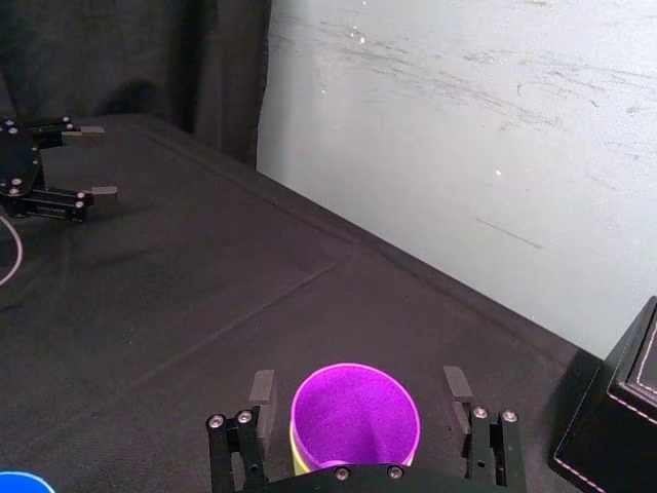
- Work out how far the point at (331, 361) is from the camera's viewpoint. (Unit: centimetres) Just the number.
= 34.4
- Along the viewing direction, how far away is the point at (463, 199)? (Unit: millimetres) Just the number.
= 704
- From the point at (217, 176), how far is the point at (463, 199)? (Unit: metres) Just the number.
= 0.414
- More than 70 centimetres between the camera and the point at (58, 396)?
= No
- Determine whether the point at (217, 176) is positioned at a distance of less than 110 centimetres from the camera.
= Yes
